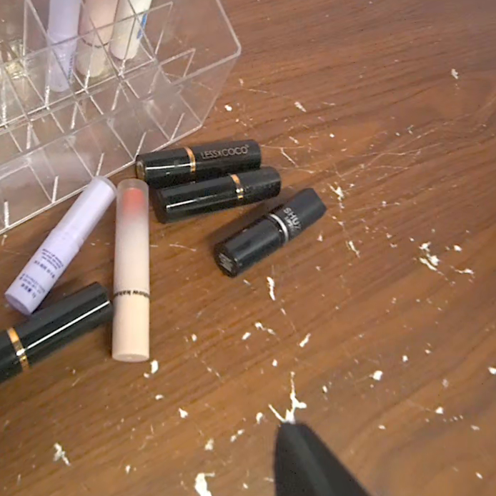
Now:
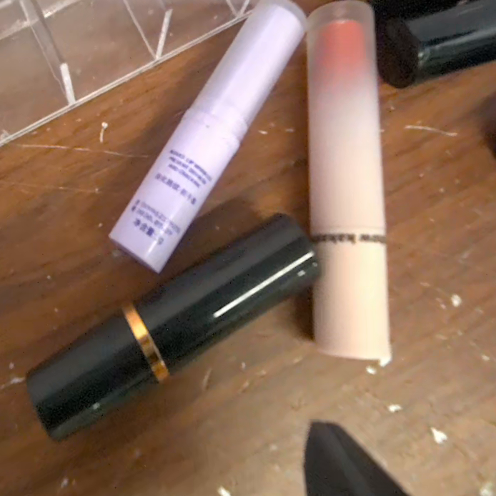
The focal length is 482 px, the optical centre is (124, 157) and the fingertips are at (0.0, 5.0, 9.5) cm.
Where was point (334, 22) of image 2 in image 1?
[128, 188]
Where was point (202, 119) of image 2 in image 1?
[60, 234]
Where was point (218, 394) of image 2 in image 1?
[57, 388]
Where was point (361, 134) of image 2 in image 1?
[138, 241]
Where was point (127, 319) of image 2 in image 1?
[8, 334]
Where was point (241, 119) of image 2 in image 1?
[80, 235]
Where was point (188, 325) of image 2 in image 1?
[41, 336]
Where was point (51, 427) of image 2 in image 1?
out of view
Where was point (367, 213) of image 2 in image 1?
[138, 280]
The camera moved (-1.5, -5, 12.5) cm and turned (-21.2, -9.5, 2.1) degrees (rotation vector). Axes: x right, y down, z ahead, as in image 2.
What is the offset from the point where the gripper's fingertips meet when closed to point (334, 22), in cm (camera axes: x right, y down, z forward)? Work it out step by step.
In image 1: (128, 188)
Lens distortion: small
With the camera's turn undone = (128, 188) rotated by (21.2, 9.5, -2.1) degrees = (210, 2)
Parallax in x = 210 − 334 = -124 px
Pixels from centre = 210 − 124 = 86 px
Depth = (focal length × move right − pixels from centre × move ahead) / parallax = (482 × (-1.5) − 86 × 12.5) / (-124) = (-723 − 1075) / (-124) = -1798 / (-124) = 14.5 cm
Right of the camera ≈ 6.3 cm
Down from the camera ≈ -3.8 cm
Offset = (right, down, depth) − fingertips = (6.3, -3.8, 14.5) − (0.0, 5.0, 9.5) = (6.3, -8.8, 5.0) cm
If I closed now, would that point be between the fingertips? no
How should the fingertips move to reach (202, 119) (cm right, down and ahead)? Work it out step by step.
In image 1: (60, 234)
Lens distortion: small, but non-square pixels can throw off triangulation
Depth by eye ≈ 13.5 cm
Right of the camera = (x − centre x) × depth / focal length = (202 − 124) × 13.5 / 482 = 2.2 cm
Down from the camera = (y − centre y) × depth / focal length = (119 − 157) × 13.5 / 482 = -1.1 cm
Offset = (right, down, depth) − fingertips = (2.2, -1.1, 13.5) − (0.0, 5.0, 9.5) = (2.2, -6.1, 4.0) cm
If I closed now, would that point be between the fingertips? no
